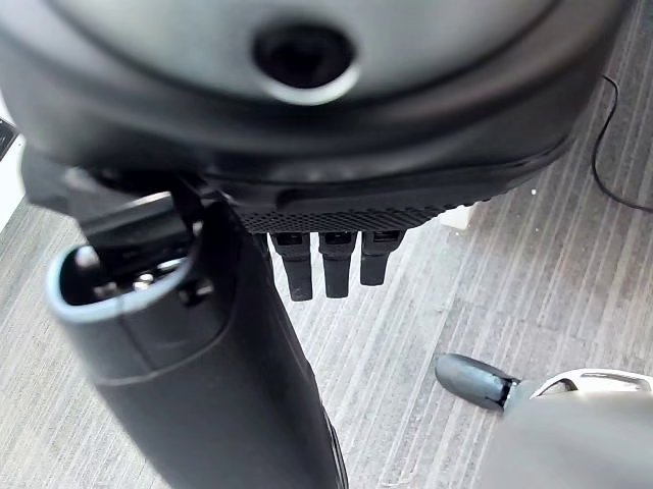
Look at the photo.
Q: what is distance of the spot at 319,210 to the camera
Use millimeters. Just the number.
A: 77
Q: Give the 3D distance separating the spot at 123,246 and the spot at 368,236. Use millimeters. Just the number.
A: 105
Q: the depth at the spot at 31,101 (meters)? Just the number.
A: 0.049
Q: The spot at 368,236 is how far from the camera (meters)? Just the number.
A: 0.144
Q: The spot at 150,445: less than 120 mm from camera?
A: Yep
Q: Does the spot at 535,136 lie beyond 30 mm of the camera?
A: Yep
